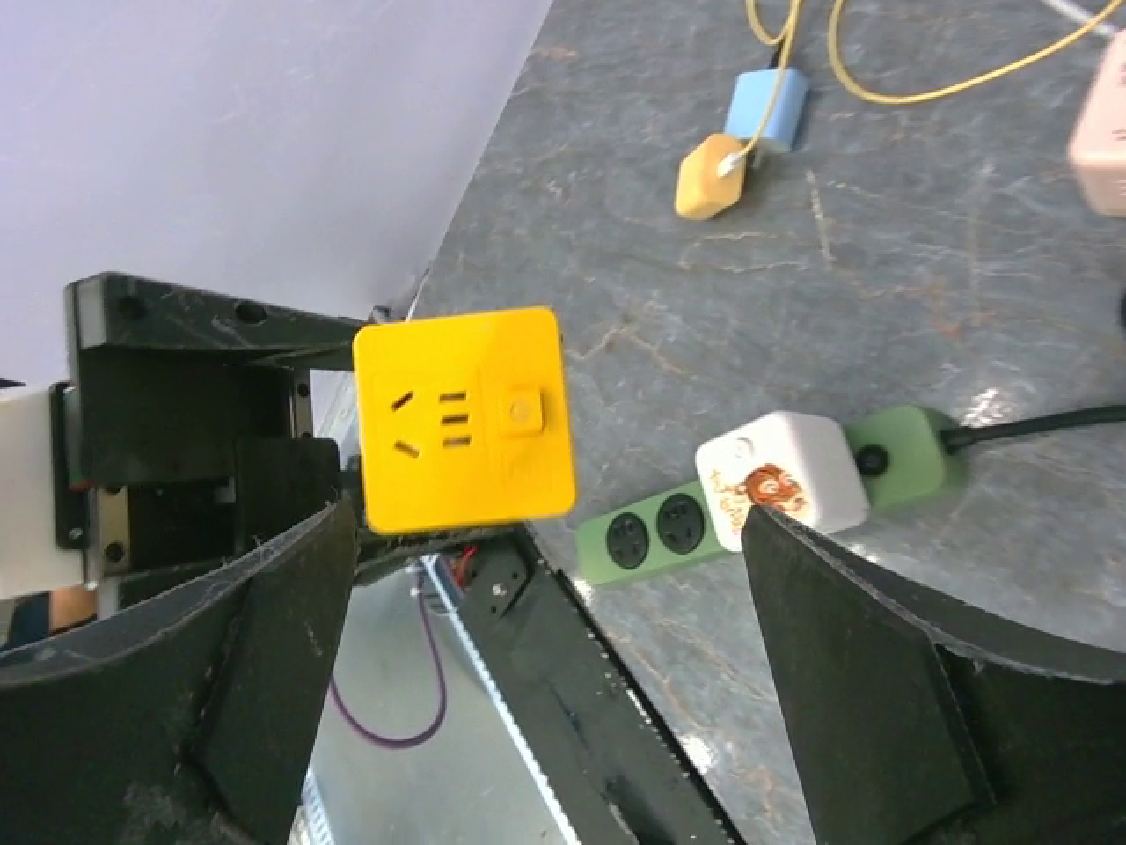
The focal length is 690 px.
**Question:** Starting above the yellow cube at pixel 463,395, does the gripper need to move right in the image to reach the white cube at pixel 787,462? Format: JSON
**Answer:** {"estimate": "yes"}

**Question:** Would pulling the white cube at pixel 787,462 to the right bring it closer to the centre of the photo? Format: JSON
**Answer:** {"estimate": "no"}

**Question:** Is the claim 'the yellow cube at pixel 463,395 is nearer the camera than the white cube at pixel 787,462' false? Format: JSON
**Answer:** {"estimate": "no"}

**Question:** Judging sizes from this photo as if everything were the same distance away, would you underestimate or overestimate the size of the yellow cube at pixel 463,395 relative to the white cube at pixel 787,462? Format: JSON
**Answer:** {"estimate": "overestimate"}

